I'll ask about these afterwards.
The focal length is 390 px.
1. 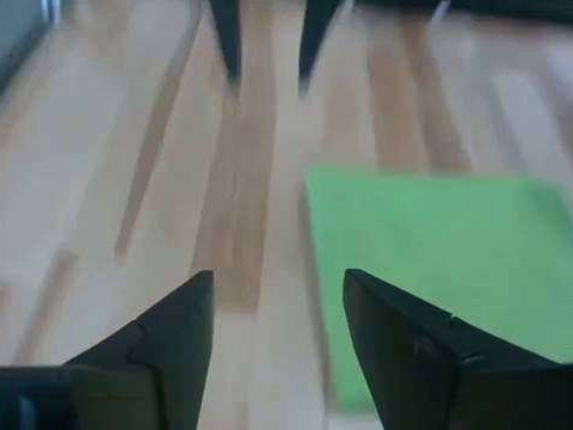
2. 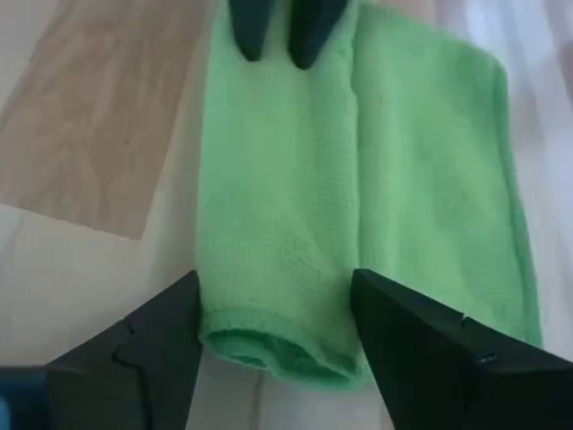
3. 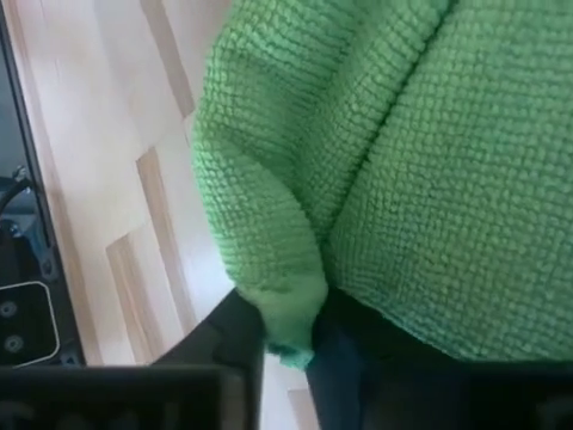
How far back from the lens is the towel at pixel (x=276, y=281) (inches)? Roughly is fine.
4 in or so.
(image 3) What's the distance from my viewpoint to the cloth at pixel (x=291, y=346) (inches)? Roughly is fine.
About 3 in from the camera.
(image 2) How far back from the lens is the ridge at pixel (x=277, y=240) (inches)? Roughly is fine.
It's 5 in away.
